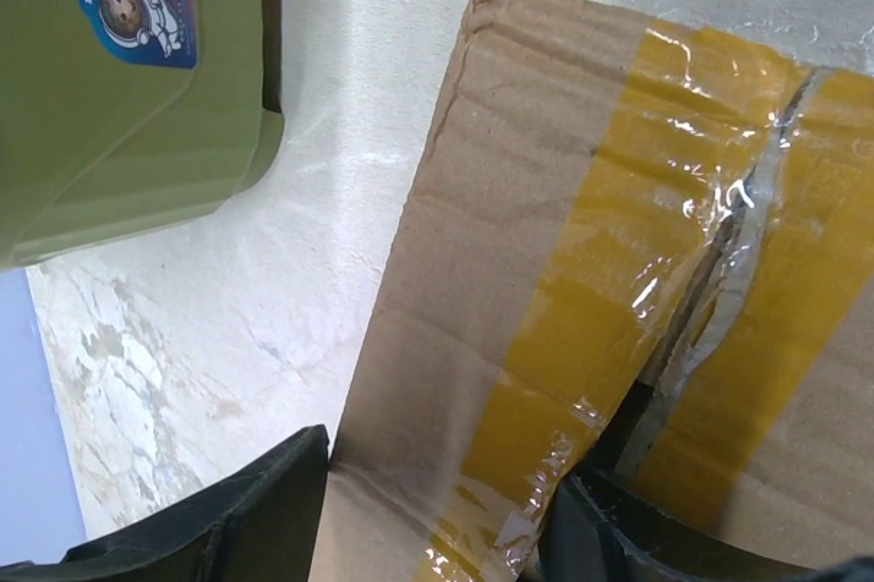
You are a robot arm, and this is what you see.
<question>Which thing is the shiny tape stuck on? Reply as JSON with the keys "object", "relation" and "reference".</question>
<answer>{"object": "shiny tape", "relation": "on", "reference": "cardboard box"}</answer>
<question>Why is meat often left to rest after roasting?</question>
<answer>So it keeps more of its juices.</answer>
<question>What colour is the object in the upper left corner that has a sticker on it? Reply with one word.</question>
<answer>Green</answer>
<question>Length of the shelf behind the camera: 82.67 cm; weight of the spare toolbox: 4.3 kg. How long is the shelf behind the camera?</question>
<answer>The shelf behind the camera is 82.67 cm long.</answer>
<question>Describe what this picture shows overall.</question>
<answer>A gripper with dark fingers reaches in from the bottom of the view around part of a brown cardboard box that has been opened along its taped seam. The box rests on a pale, marbled surface with some worn-looking patches. Part of another object with a round-cornered edge and a sticker shows in the upper left.</answer>
<question>Should the hand be moved left or right to match up with the yellow tape at (565, 329)?</question>
<answer>Right</answer>
